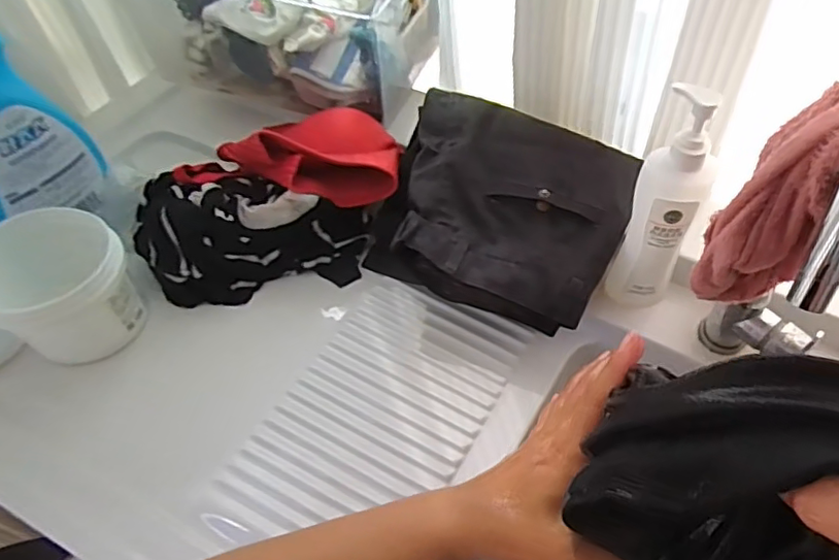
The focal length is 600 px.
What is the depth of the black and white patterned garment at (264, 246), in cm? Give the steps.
Edges: (133, 232), (366, 246)
True span ≈ 24.9 cm
Span in the image = √((366 - 133)² + (246 - 232)²) = 233 px
Depth = focal length · true span / span in the image = 600 · 24.9 / 233 = 64.1 cm
